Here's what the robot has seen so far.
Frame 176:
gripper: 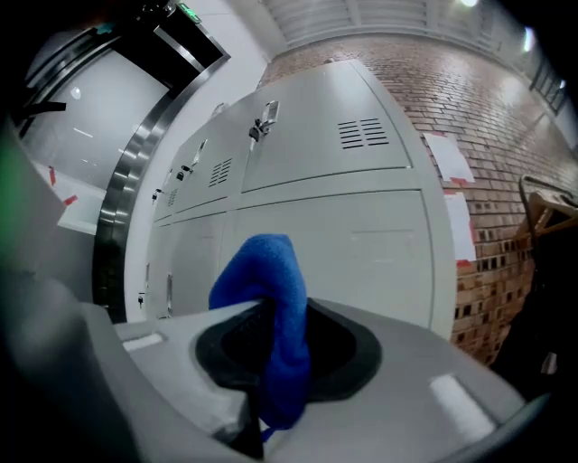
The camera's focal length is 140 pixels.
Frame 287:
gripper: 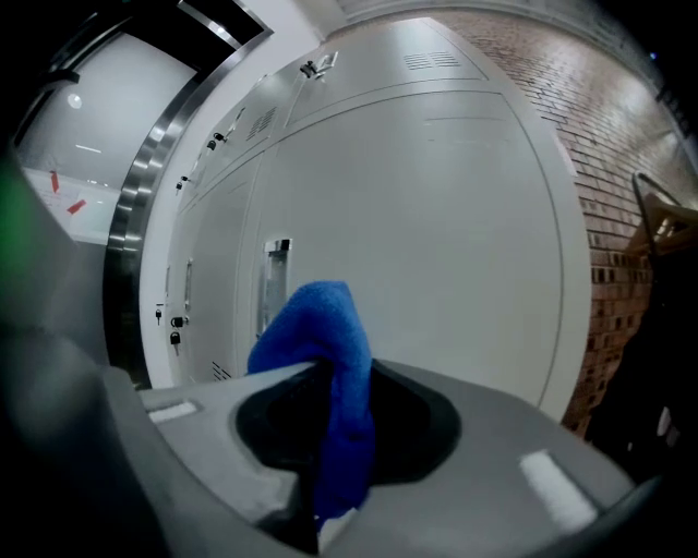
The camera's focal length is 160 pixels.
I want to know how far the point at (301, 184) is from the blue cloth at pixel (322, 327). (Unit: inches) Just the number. 5.4
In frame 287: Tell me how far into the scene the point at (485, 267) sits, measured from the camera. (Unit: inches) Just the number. 3.3
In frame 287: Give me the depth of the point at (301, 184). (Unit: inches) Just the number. 5.8
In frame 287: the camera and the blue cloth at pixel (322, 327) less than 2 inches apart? no
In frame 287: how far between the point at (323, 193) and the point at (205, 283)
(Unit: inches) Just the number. 9.8
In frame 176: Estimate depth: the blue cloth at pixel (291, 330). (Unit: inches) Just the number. 3.3
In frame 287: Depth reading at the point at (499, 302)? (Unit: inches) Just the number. 3.1
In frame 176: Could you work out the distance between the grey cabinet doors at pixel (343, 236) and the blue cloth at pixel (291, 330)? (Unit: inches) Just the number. 4.2
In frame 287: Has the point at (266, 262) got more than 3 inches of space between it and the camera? yes
